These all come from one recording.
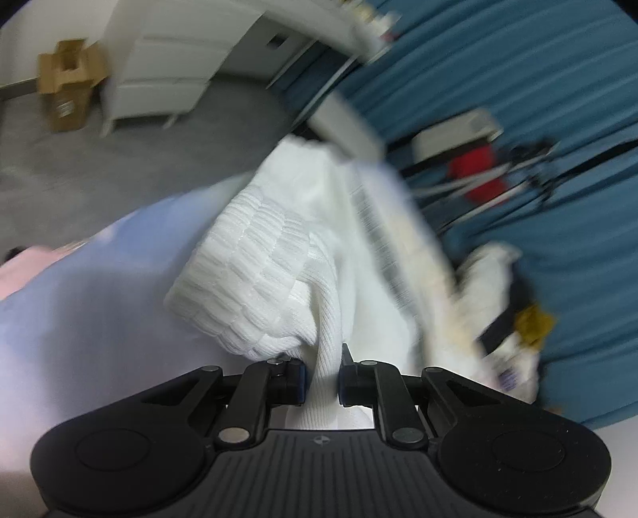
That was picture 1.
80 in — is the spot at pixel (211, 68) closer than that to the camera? yes
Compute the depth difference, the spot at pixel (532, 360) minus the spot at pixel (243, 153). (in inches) -10.5 in
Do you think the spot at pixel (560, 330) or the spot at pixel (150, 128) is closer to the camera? the spot at pixel (150, 128)
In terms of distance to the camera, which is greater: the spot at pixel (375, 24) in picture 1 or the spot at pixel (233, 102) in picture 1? the spot at pixel (233, 102) in picture 1
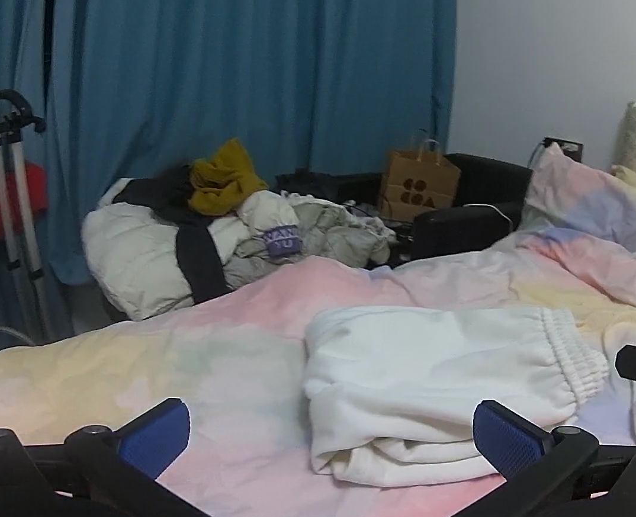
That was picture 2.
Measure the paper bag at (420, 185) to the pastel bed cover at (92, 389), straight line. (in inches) 60.0 in
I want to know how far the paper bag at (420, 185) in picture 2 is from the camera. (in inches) 70.5 in
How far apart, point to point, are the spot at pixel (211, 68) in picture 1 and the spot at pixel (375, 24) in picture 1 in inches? 35.9 in
